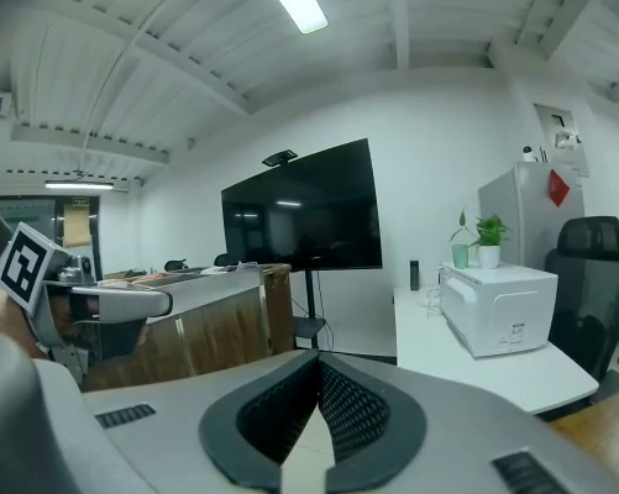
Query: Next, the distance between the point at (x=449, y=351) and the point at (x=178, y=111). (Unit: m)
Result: around 3.15 meters
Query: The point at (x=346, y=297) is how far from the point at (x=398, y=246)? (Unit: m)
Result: around 0.61 meters
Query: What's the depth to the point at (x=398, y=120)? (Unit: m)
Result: around 1.34 meters
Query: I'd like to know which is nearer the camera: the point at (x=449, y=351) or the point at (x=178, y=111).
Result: the point at (x=449, y=351)
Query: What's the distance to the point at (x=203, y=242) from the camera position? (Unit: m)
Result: around 2.26 meters
